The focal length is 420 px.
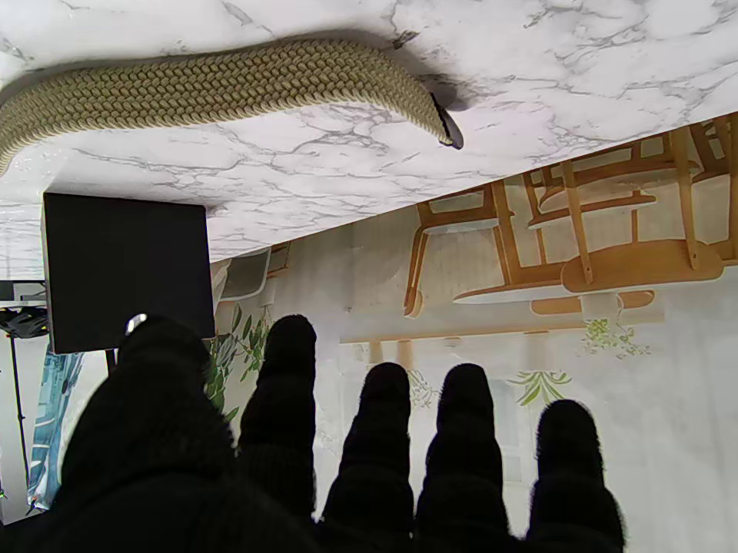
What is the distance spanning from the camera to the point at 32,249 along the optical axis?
57.1cm

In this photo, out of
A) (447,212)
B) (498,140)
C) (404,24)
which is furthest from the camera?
(447,212)

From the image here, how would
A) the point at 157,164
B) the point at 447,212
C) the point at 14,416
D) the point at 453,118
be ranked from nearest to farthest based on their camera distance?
the point at 453,118, the point at 157,164, the point at 447,212, the point at 14,416

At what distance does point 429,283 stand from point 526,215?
0.592 feet

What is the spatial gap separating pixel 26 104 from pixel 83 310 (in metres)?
0.217

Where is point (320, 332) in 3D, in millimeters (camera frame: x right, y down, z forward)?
(-91, 106, 793)

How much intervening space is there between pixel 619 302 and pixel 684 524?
0.271 m

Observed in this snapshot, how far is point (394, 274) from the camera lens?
72.9 cm

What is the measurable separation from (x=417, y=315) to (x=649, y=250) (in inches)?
13.10

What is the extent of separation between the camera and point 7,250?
56.4 cm

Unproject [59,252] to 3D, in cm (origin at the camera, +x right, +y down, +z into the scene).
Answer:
(-28.0, -2.2, 37.4)

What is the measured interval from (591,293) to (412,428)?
336mm

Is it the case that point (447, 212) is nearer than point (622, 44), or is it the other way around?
point (622, 44)

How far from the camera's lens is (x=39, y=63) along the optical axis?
0.202m

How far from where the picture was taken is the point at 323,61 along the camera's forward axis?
0.682 ft

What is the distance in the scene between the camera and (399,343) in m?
0.703

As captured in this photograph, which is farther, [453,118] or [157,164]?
[157,164]

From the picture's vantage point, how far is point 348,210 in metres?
0.541

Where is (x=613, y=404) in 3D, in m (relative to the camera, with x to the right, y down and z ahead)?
(0.314, 0.164, 0.535)

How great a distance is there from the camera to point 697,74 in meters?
0.280

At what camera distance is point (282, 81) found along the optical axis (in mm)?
210

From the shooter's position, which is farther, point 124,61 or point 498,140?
point 498,140

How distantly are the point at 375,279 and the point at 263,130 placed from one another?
468 millimetres
